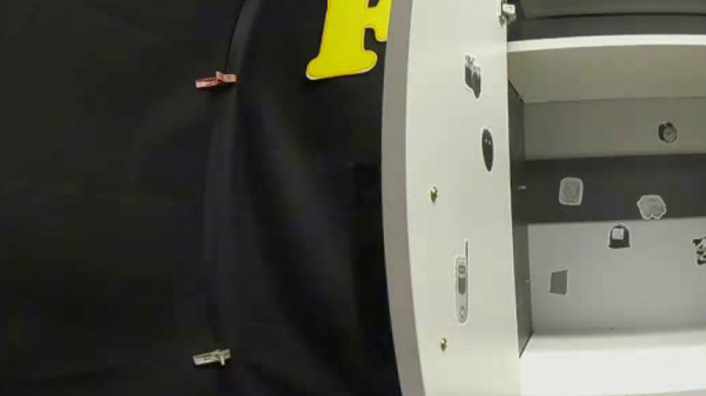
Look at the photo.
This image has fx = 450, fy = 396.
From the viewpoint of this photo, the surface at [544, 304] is 63.8 cm away.
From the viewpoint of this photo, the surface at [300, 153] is 103.1 cm away.
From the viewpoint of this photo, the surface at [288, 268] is 101.0 cm away.
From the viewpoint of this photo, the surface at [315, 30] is 106.3 cm away.
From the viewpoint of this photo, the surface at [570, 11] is 61.6 cm away.
